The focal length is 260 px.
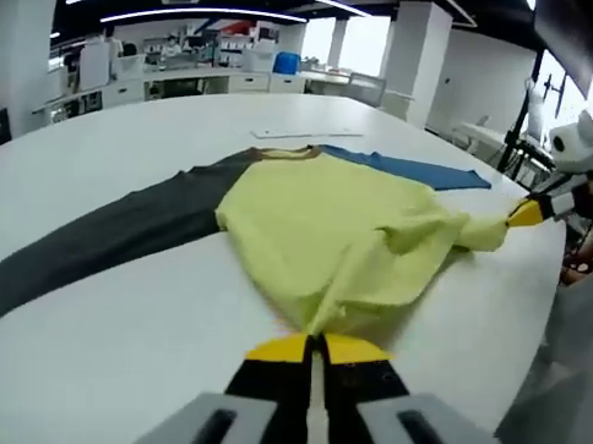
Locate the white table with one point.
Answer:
[94, 329]

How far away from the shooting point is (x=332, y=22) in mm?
5649

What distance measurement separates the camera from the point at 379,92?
255.3 centimetres

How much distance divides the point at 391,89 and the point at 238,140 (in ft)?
15.321

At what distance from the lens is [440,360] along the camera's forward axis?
0.163 metres

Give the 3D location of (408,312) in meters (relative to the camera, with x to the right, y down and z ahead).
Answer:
(0.098, 0.080, 0.202)

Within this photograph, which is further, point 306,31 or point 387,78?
point 306,31

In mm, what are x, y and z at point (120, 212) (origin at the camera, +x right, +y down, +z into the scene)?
(-213, -12, 260)

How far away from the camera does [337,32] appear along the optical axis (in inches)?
222.74

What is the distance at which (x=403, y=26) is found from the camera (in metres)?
3.425

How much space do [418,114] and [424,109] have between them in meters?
0.198

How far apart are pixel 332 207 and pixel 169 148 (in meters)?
0.328

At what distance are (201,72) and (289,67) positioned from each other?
94.6 centimetres

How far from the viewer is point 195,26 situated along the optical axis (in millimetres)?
4896

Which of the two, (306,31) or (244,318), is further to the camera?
(306,31)

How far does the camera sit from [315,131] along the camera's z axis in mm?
607

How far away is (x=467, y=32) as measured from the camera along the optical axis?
3356 millimetres

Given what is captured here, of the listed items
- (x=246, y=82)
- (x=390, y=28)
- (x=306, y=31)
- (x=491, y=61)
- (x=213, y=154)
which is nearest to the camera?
(x=213, y=154)
